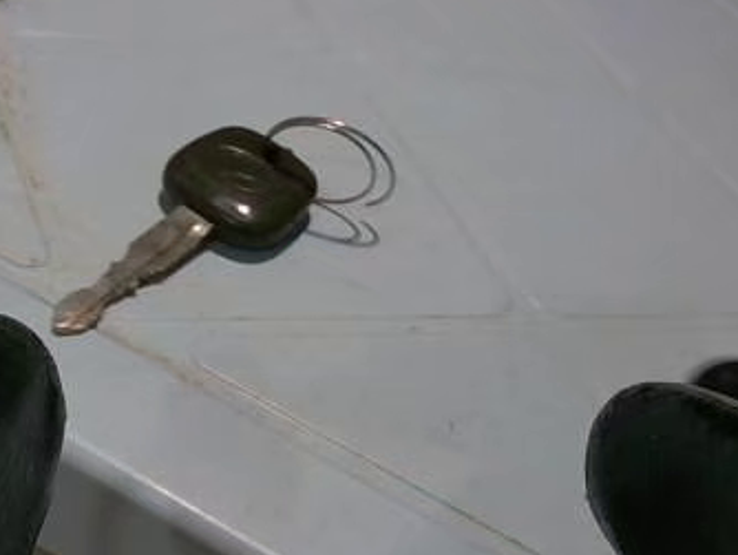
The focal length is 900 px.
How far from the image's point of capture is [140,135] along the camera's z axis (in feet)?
0.759

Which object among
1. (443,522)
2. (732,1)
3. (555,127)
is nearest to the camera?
(443,522)

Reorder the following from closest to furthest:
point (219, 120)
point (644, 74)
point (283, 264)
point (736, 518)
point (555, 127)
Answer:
point (736, 518) < point (283, 264) < point (219, 120) < point (555, 127) < point (644, 74)

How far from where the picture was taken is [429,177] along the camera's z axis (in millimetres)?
257

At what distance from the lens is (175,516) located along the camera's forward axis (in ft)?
0.523

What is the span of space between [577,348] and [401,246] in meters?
0.050

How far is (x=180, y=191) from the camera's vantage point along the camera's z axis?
21.0 cm

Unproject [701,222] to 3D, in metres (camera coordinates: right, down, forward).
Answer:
(0.101, -0.016, 0.287)

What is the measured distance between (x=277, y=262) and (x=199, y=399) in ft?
0.154

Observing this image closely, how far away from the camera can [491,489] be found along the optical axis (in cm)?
18.3

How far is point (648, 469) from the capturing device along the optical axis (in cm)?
9.5

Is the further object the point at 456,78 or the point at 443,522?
the point at 456,78

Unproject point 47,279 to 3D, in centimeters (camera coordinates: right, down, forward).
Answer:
(-6.9, 0.0, 18.6)

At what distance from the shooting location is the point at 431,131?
27.6 cm

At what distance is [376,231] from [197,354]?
6.7 cm

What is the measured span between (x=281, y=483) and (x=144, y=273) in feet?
0.189

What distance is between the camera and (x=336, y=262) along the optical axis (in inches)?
8.64

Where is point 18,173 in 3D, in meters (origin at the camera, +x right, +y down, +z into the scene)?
(-0.083, -0.025, 0.207)

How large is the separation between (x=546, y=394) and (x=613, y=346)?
0.030m

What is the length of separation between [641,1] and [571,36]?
0.236 feet

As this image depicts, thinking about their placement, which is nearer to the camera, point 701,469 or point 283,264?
point 701,469

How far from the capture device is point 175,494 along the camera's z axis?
0.525 ft

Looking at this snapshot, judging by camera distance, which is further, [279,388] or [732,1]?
[732,1]
